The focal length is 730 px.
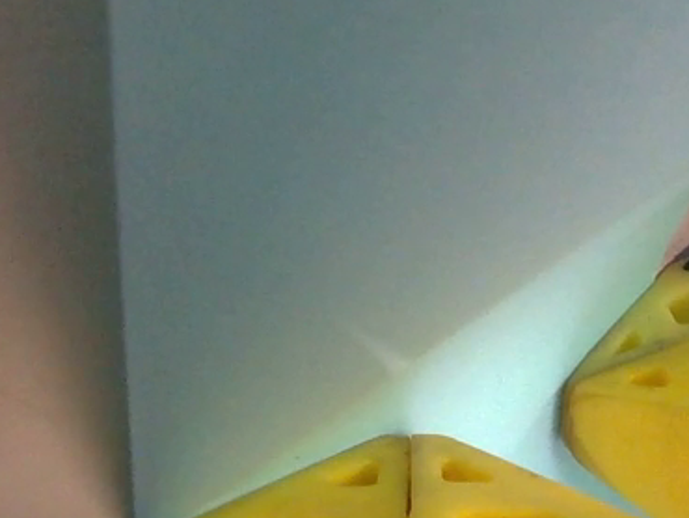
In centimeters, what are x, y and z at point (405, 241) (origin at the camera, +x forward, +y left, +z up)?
(8.3, -0.7, 0.2)

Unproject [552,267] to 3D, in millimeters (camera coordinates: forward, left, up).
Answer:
(107, -31, -1)

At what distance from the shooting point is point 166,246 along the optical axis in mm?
62

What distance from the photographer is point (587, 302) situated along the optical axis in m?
0.12

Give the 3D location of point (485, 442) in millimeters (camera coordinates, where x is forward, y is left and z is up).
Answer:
(111, -21, -27)

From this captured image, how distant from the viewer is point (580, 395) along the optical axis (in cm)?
12.0

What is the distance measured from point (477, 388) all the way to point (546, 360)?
1.8 cm

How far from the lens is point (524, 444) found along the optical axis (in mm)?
120

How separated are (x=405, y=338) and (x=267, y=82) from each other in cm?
3.8

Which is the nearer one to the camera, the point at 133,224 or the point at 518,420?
the point at 133,224

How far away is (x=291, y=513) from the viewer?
0.07 m

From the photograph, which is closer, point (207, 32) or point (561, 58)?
point (207, 32)

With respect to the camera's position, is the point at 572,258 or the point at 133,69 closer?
the point at 133,69

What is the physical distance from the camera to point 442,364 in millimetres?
96

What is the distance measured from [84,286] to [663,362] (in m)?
0.09

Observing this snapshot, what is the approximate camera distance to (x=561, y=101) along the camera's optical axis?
0.10 metres

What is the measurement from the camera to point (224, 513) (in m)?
0.07

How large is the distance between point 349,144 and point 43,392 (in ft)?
0.11

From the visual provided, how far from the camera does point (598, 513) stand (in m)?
0.07

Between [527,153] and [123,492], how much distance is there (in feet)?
0.20

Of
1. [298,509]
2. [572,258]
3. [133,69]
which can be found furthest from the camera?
[572,258]

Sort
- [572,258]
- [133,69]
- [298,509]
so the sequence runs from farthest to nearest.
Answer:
[572,258] > [298,509] > [133,69]

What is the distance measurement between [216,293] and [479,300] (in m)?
0.04
